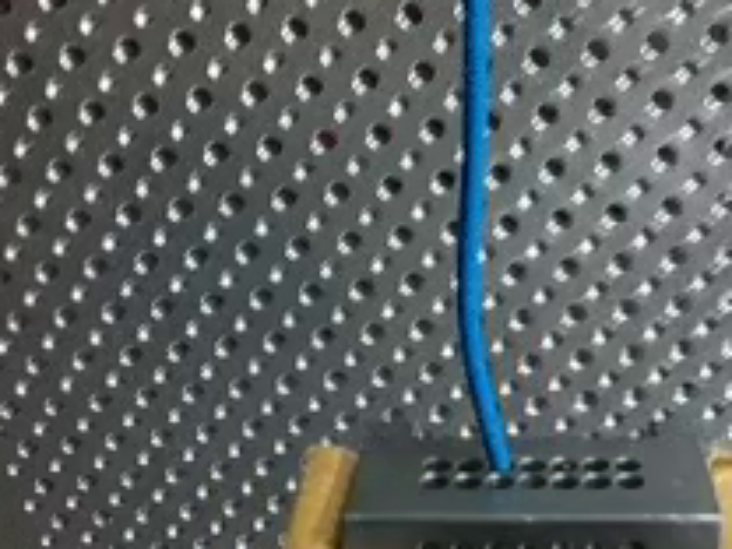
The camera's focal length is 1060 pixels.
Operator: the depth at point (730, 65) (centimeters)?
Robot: 34.6cm.
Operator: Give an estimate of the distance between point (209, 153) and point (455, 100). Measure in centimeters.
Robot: 9.3cm.
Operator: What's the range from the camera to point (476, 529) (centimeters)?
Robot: 10.8cm.
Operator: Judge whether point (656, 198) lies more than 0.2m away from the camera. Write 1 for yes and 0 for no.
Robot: 1
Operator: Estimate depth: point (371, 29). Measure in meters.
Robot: 0.366m.
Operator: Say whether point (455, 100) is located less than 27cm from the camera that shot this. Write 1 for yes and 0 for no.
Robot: 0
